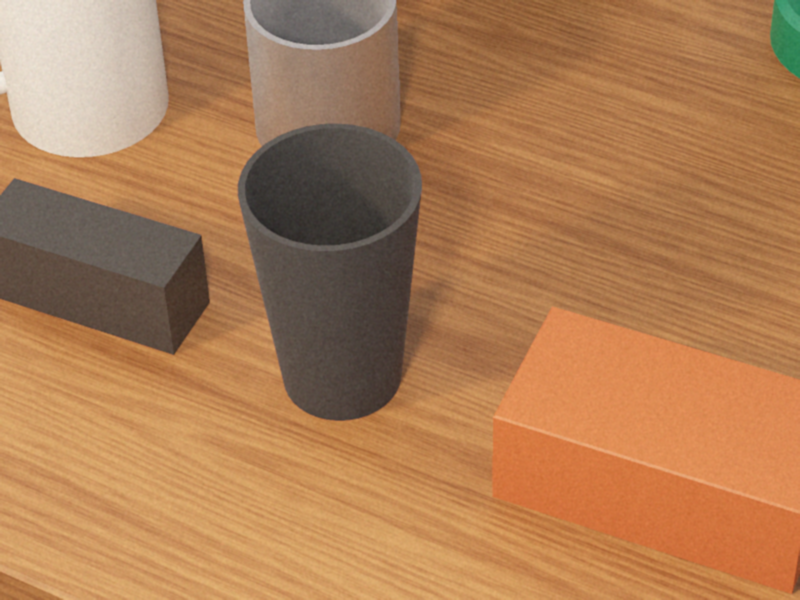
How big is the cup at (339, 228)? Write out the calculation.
Physical size ≈ 12.8 cm
Opposite edges: (314, 125), (383, 406)
Apparent size = √((383 - 314)² + (406 - 125)²) = 289 px
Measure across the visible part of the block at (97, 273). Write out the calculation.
Physical size ≈ 5.4 cm
Opposite edges: (82, 324), (117, 209)
Apparent size = √((117 - 82)² + (324 - 209)²) = 120 px
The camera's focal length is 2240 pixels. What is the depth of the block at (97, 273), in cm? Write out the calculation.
Distance from the camera = focal length × physical size / apparent size = 2240 × 5.4 / 120 = 100.8 cm
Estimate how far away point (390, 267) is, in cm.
89.0
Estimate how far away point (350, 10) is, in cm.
107.4
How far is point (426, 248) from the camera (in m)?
1.027
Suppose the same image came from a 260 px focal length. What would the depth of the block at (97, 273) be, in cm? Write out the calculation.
Distance from the camera = focal length × physical size / apparent size = 260 × 5.4 / 120 = 11.7 cm
